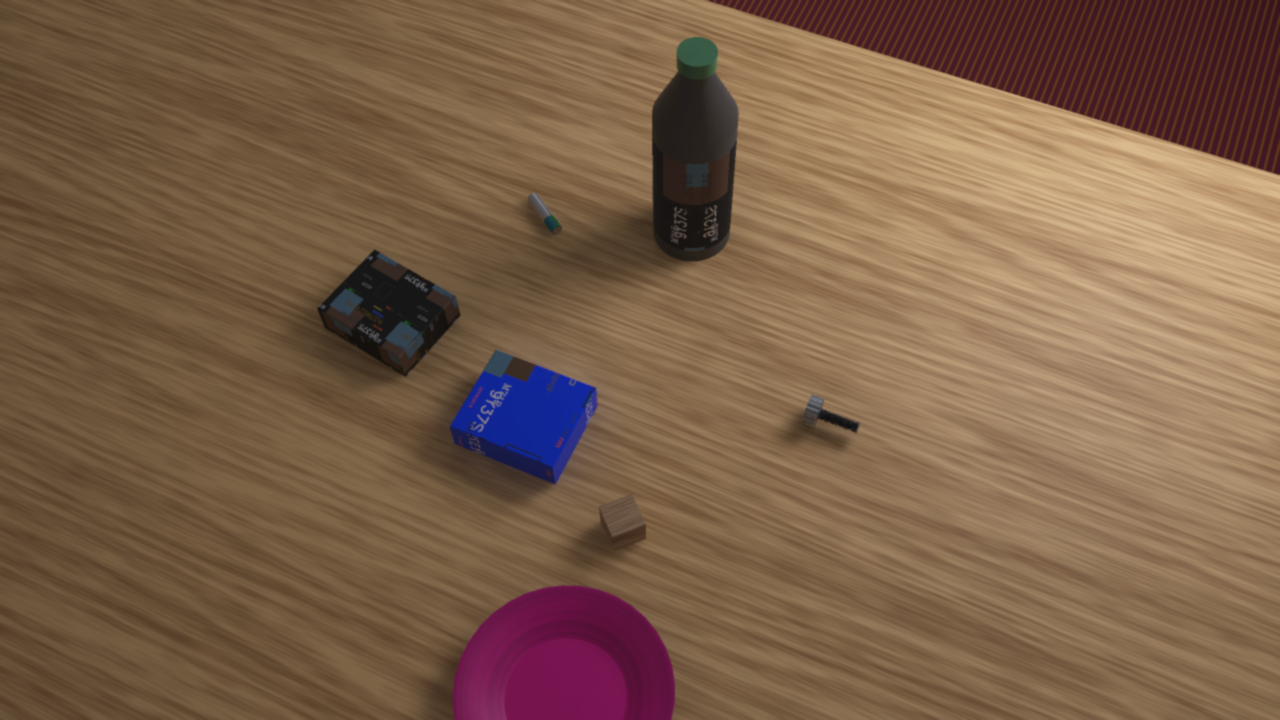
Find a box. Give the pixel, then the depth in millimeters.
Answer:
[524, 416], 945 millimeters

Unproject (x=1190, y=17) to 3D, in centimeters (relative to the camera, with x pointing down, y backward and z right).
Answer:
(-69.7, -252.4, 112.0)

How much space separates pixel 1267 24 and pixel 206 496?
7.777 ft

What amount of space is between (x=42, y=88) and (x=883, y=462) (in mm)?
854

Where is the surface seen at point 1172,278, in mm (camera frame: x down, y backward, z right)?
(-68, -1039, 446)

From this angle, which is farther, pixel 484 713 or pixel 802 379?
pixel 802 379

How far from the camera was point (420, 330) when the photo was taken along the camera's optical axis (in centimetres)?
98.7

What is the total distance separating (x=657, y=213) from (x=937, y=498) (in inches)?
12.68

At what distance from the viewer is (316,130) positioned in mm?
1142

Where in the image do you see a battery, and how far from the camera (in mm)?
(544, 213), 1073 mm

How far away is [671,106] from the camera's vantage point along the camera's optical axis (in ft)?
3.035

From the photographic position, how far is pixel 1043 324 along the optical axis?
3.336ft

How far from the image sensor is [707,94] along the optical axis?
2.994 ft

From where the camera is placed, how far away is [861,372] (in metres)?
0.995

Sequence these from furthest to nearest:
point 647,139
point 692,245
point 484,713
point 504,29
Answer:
point 504,29, point 647,139, point 692,245, point 484,713

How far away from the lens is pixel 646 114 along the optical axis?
114.6 centimetres

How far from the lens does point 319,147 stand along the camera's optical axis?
1.131 m

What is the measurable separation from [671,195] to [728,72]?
0.780ft

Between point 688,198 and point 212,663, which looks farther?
point 688,198
